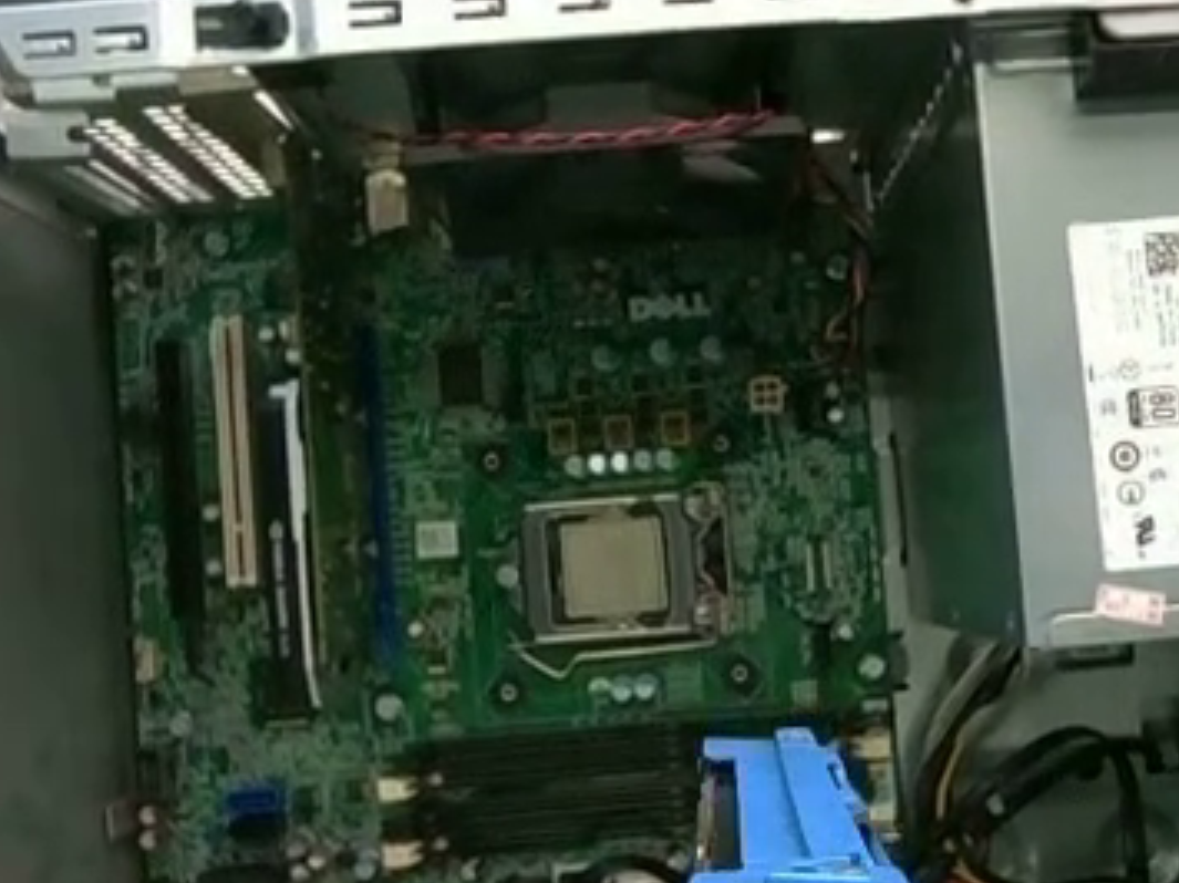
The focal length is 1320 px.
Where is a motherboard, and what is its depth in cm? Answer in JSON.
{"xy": [503, 519], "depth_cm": 42.4}
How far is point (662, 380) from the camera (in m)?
0.43
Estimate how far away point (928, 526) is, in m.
0.40
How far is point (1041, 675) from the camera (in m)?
0.44
